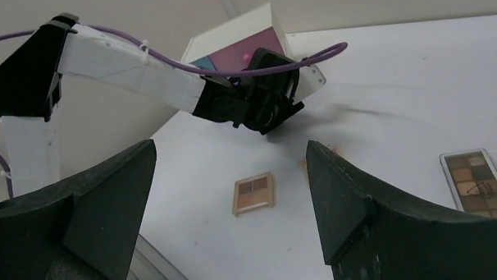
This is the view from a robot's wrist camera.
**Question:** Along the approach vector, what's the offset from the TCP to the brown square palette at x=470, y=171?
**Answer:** 11.1 cm ahead.

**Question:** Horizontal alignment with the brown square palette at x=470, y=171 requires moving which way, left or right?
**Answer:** Going by the photo, right.

